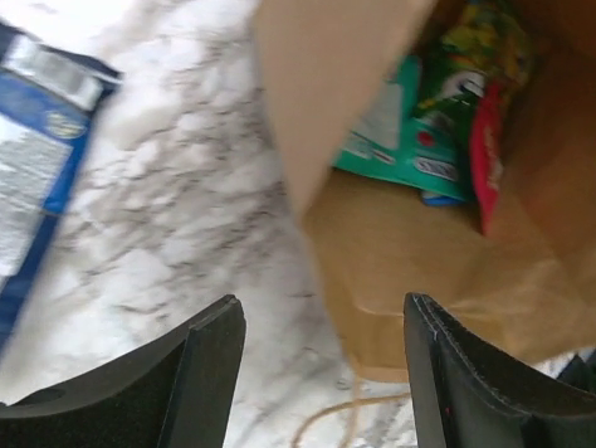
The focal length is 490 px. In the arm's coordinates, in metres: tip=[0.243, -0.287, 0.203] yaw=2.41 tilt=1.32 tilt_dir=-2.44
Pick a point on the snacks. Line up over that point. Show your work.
Snacks: at (408, 142)
Going straight down, the gripper lands at: (186, 382)
Offset right in the image ≈ 0.143 m
Offset up in the image ≈ 0.190 m
Image right, in the arm's axes = (cos(yaw), sin(yaw)) = (cos(2.41), sin(2.41)) = (-0.744, 0.668)
Image up, in the arm's axes = (-sin(yaw), cos(yaw)) = (-0.668, -0.744)
Move = offset right · image right + offset up · image up = 0.143 · (-0.744, 0.668) + 0.190 · (-0.668, -0.744) = (-0.233, -0.046) m
Goal = tip + move = (0.243, -0.287) + (-0.233, -0.046) = (0.010, -0.333) m
Length of the move = √((-0.233)² + (-0.046)²) = 0.237 m
Lined up to begin with (within 0.02 m)? 0.237 ≥ 0.02, so no
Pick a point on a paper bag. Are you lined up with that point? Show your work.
Paper bag: at (418, 262)
Going straight down, the gripper lands at: (186, 382)
Offset right in the image ≈ 0.144 m
Offset up in the image ≈ 0.086 m
Image right, in the arm's axes = (cos(yaw), sin(yaw)) = (cos(2.41), sin(2.41)) = (-0.744, 0.668)
Image up, in the arm's axes = (-sin(yaw), cos(yaw)) = (-0.668, -0.744)
Move = offset right · image right + offset up · image up = 0.144 · (-0.744, 0.668) + 0.086 · (-0.668, -0.744) = (-0.165, 0.032) m
Goal = tip + move = (0.243, -0.287) + (-0.165, 0.032) = (0.078, -0.255) m
Length of the move = √((-0.165)² + 0.032²) = 0.168 m
Lined up (within 0.02 m)? 0.168 ≥ 0.02, so no
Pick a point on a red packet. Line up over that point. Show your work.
Red packet: at (489, 155)
Going straight down, the gripper lands at: (186, 382)
Offset right in the image ≈ 0.188 m
Offset up in the image ≈ 0.168 m
Image right, in the arm's axes = (cos(yaw), sin(yaw)) = (cos(2.41), sin(2.41)) = (-0.744, 0.668)
Image up, in the arm's axes = (-sin(yaw), cos(yaw)) = (-0.668, -0.744)
Move = offset right · image right + offset up · image up = 0.188 · (-0.744, 0.668) + 0.168 · (-0.668, -0.744) = (-0.252, 0.001) m
Goal = tip + move = (0.243, -0.287) + (-0.252, 0.001) = (-0.009, -0.286) m
Length of the move = √((-0.252)² + 0.001²) = 0.252 m
Lined up to begin with (within 0.02 m)? 0.252 ≥ 0.02, so no
